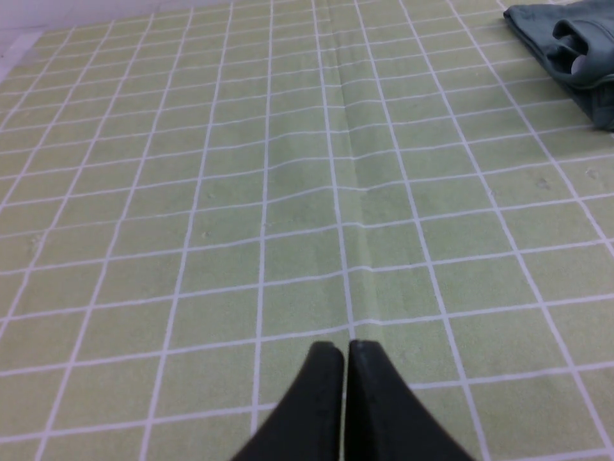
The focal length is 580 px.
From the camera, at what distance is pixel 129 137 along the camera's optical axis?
18.45 inches

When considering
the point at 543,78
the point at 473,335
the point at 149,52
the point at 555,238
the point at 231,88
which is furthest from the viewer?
the point at 149,52

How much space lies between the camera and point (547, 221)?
32.4cm

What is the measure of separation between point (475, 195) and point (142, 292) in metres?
0.20

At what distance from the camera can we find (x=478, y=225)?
12.98 inches

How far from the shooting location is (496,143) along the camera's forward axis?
392 mm

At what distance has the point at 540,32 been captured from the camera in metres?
0.50

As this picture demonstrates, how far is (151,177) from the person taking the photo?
0.42m

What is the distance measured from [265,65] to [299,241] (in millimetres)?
260

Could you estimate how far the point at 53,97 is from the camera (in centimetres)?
55.1

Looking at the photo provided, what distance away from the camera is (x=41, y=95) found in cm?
55.7

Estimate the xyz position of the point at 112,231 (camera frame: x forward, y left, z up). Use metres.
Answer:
(0.376, 0.124, -0.001)

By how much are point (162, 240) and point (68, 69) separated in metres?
0.33

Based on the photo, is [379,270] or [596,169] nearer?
[379,270]

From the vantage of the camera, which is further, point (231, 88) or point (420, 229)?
point (231, 88)

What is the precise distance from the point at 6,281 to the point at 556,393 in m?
0.31

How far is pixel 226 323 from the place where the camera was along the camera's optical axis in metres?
0.30

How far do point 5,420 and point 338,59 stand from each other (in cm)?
39.5

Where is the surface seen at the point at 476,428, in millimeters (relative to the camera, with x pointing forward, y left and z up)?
(234, -69, -81)

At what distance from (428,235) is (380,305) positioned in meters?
0.06

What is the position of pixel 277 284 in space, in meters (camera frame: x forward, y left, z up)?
(0.317, 0.016, -0.030)

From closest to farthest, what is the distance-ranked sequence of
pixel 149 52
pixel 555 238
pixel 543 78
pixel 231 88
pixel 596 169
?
pixel 555 238, pixel 596 169, pixel 543 78, pixel 231 88, pixel 149 52

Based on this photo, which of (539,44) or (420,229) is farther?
(539,44)
